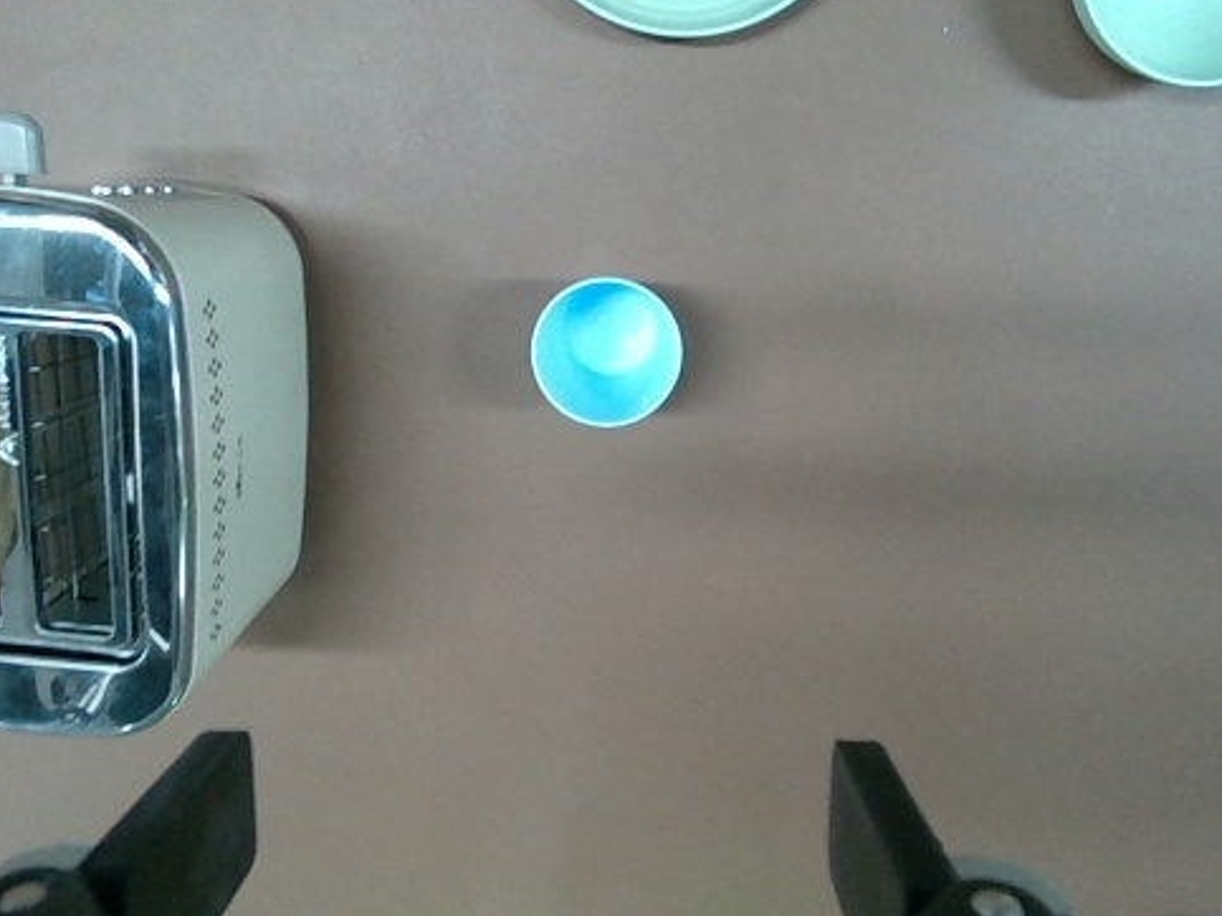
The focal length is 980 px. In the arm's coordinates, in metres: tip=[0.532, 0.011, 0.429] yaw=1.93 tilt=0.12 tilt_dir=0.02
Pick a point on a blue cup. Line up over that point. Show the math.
Blue cup: pixel (605, 342)
Spot straight below the gripper: (614, 392)
Gap right in the image ≈ -0.005 m
Gap up in the image ≈ 0.026 m
Image right, in the arm's axes = (cos(yaw), sin(yaw)) = (cos(1.93), sin(1.93)) = (-0.352, 0.936)
Image up, in the arm's axes = (-sin(yaw), cos(yaw)) = (-0.936, -0.352)
Move = gap right · image right + gap up · image up = -0.005 · (-0.352, 0.936) + 0.026 · (-0.936, -0.352) = (-0.023, -0.014) m
Target = tip + move = (0.532, 0.011) + (-0.023, -0.014) = (0.509, -0.003) m
Length of the move = √((-0.023)² + (-0.014)²) = 0.027 m
Lined up before the move (within 0.02 m)? 0.027 ≥ 0.02, so no
